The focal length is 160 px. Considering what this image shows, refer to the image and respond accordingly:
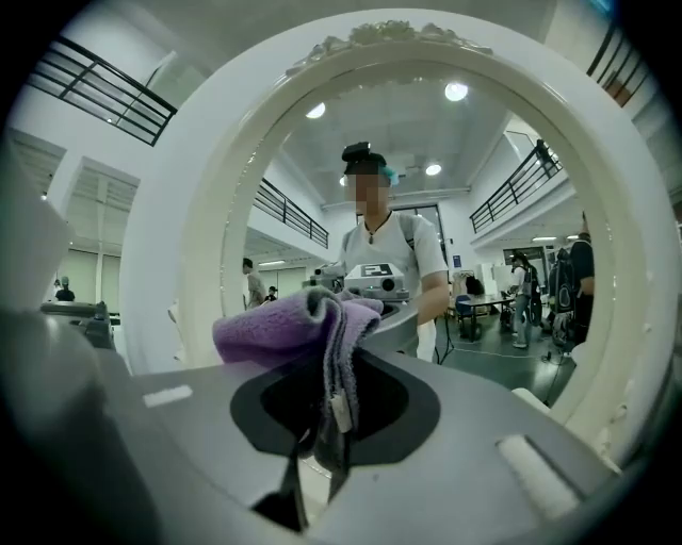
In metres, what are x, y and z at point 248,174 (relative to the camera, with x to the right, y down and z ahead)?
(-0.121, -0.124, 0.179)

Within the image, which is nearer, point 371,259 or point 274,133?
point 274,133

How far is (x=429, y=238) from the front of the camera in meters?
0.509

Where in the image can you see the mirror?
(426, 192)

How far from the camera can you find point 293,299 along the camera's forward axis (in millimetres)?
80

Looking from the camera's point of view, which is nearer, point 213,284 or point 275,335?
point 275,335

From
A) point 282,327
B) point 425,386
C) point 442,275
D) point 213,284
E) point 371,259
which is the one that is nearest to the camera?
point 425,386

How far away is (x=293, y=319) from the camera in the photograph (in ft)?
0.252

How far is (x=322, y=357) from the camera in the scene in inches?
3.32

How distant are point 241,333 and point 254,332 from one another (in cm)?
1.0

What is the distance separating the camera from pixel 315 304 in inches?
3.34

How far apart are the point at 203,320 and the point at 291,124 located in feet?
0.947

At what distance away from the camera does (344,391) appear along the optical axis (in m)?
0.079

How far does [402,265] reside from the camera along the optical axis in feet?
1.859

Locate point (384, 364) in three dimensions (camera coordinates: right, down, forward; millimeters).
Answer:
(22, 49, 73)

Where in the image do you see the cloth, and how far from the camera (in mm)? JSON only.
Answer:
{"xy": [294, 326], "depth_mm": 77}

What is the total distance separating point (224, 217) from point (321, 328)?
181 mm

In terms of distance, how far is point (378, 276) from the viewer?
0.825 feet

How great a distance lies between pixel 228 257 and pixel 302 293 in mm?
148
